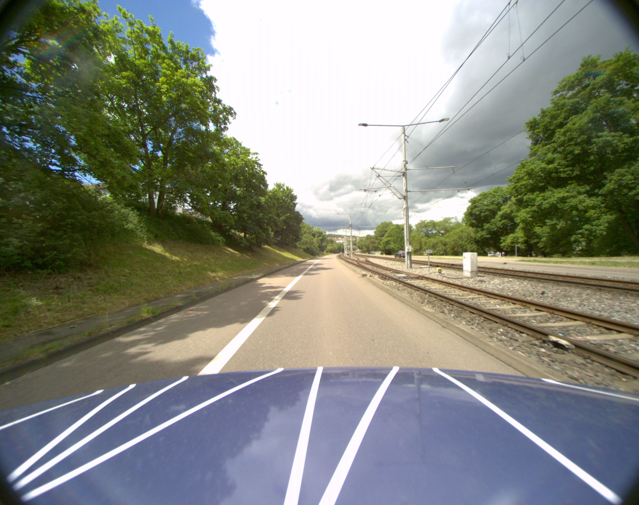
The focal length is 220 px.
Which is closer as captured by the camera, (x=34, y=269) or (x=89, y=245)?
(x=34, y=269)

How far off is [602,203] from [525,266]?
10280 millimetres

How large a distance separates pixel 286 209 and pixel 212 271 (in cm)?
4045

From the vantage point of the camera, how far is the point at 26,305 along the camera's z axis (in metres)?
5.23

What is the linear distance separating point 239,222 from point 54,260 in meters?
20.7

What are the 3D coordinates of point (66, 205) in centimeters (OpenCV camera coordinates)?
(-742, -144, 655)

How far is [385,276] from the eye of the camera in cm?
1328

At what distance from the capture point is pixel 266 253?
3411cm

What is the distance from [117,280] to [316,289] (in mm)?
7413

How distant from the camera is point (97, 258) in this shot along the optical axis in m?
8.86

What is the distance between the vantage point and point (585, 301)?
6.16 meters

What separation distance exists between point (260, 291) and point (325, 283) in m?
3.56

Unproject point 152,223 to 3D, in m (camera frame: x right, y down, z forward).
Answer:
(-11.05, -2.06, 14.78)

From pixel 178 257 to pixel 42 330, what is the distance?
8.77 m

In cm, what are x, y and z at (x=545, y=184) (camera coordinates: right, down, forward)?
(2132, -672, 2128)

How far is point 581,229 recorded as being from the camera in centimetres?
1951

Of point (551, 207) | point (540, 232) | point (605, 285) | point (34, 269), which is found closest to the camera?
point (34, 269)

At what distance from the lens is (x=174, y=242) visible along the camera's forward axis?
1553cm

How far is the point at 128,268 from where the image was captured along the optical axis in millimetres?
9189

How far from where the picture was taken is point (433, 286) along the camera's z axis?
9892 millimetres

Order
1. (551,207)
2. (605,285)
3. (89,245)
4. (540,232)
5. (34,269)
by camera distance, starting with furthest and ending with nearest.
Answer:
1. (540,232)
2. (551,207)
3. (605,285)
4. (89,245)
5. (34,269)

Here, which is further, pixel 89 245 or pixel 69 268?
pixel 89 245

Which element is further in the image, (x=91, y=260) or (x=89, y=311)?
(x=91, y=260)
